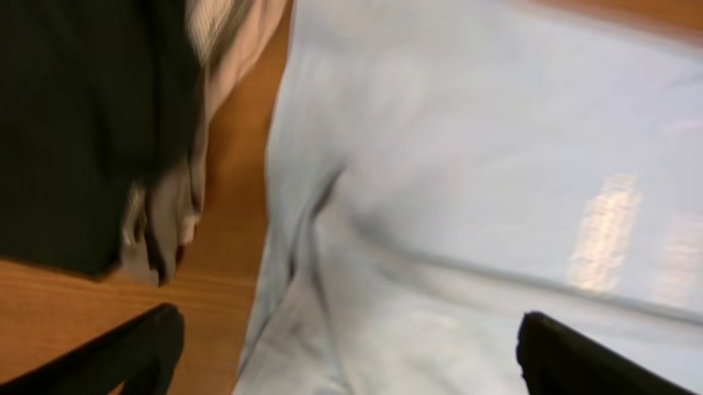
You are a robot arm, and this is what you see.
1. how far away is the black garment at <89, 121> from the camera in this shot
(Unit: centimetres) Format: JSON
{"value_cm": 14.1}
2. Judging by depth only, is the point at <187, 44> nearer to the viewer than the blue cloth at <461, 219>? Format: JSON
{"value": true}
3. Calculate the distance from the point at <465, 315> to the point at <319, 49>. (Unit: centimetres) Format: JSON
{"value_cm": 22.7}
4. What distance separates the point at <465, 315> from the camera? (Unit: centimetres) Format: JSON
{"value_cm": 27.1}
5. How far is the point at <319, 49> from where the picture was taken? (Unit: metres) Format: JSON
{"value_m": 0.259}
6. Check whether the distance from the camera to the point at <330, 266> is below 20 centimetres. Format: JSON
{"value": false}
